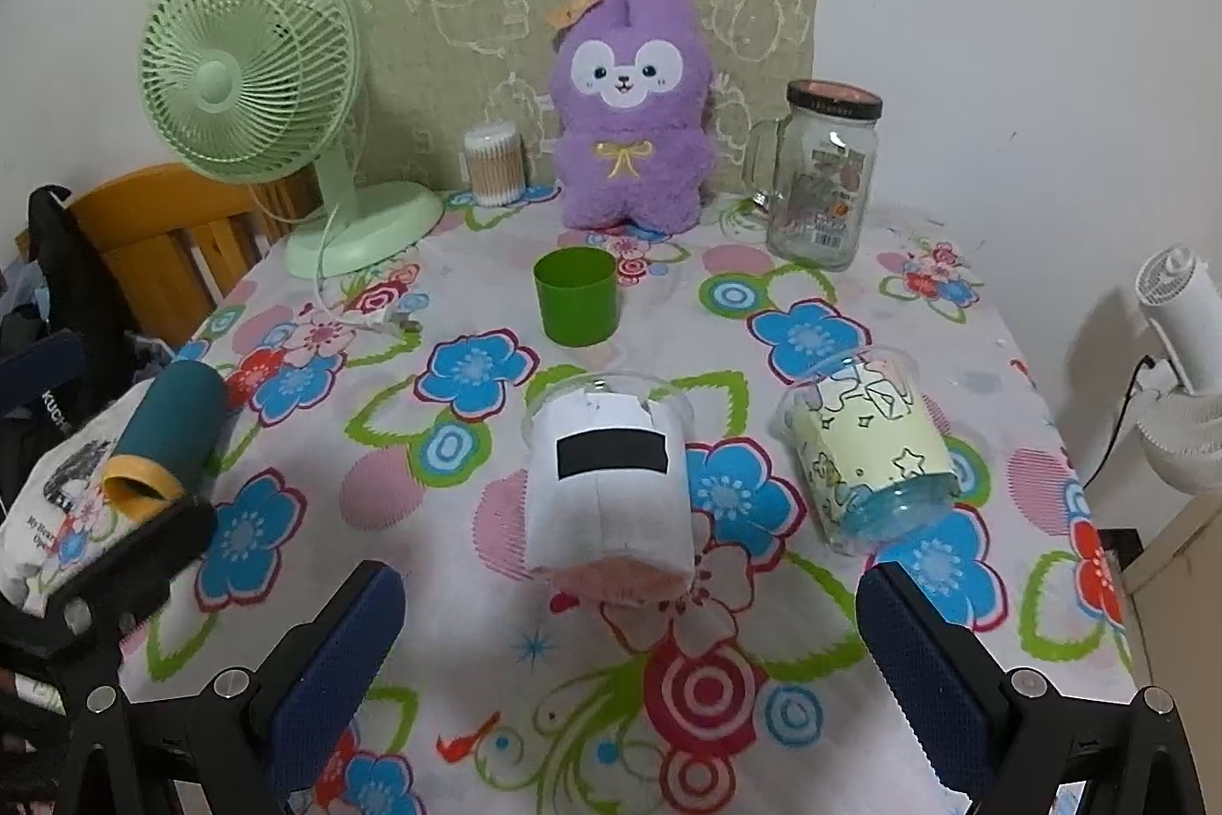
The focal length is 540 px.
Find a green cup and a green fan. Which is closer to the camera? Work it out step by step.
Green cup: pixel (578, 305), depth ≈ 31.5 cm
Green fan: pixel (251, 68), depth ≈ 24.7 cm
Comparison: 24.7 < 31.5
Answer: green fan
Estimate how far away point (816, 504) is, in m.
0.233
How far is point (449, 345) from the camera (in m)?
0.345
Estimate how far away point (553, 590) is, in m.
0.225
